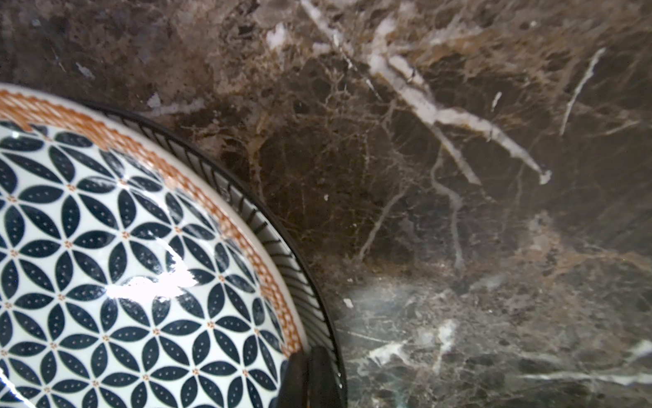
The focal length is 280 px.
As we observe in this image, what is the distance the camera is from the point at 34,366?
133 millimetres

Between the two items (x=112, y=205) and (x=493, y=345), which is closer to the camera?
(x=112, y=205)

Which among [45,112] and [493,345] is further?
[493,345]

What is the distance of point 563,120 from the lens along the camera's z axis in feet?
0.353

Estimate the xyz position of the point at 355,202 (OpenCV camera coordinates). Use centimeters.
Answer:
(1.2, -0.1, 12.3)

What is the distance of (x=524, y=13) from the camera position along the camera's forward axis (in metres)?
0.101

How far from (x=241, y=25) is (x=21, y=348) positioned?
18.2cm

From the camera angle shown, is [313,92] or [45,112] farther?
[313,92]

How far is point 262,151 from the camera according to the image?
0.400 ft

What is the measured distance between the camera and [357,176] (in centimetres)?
12.0

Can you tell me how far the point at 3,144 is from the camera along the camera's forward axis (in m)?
0.095

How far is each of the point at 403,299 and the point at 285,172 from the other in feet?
0.250

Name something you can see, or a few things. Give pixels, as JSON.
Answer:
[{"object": "striped-rim plate", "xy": [284, 244]}]

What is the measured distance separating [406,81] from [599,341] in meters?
0.132

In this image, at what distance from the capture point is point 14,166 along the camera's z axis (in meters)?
0.101

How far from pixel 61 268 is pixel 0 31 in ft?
0.351

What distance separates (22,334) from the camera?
0.130 meters

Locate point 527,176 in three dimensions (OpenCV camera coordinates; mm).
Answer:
(78, -10, 113)
